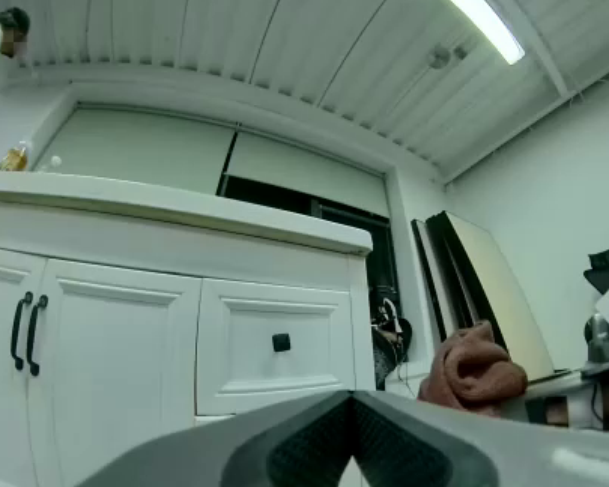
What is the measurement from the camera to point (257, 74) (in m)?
2.003

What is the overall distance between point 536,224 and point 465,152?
1.337m

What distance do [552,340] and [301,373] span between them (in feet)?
7.748

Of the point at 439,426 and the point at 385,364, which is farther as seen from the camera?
the point at 385,364

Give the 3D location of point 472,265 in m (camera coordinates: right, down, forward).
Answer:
(1.326, 0.141, 1.488)

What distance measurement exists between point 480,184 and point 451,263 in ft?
4.538

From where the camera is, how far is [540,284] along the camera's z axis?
139.7cm

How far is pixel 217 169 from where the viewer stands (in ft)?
6.404

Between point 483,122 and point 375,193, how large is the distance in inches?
62.06

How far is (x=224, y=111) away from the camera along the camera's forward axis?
6.904 ft

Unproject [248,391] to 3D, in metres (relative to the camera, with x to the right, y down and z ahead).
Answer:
(-0.101, 0.242, 0.331)

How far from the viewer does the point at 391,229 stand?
90.45 inches

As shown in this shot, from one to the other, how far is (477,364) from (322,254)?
0.404 meters

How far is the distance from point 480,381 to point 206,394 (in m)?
0.377

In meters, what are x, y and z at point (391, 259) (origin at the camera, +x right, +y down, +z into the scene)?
(0.888, 0.150, 2.198)

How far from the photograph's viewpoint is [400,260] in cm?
207.3

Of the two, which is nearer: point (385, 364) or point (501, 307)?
point (385, 364)

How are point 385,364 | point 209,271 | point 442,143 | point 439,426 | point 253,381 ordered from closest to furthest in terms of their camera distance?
point 439,426, point 253,381, point 209,271, point 385,364, point 442,143

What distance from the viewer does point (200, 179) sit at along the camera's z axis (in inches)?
73.11

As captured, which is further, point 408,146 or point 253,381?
point 408,146

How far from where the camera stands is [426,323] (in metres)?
1.622

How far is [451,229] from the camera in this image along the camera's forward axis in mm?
1753

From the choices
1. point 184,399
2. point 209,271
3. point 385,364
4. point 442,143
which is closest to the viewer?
point 184,399
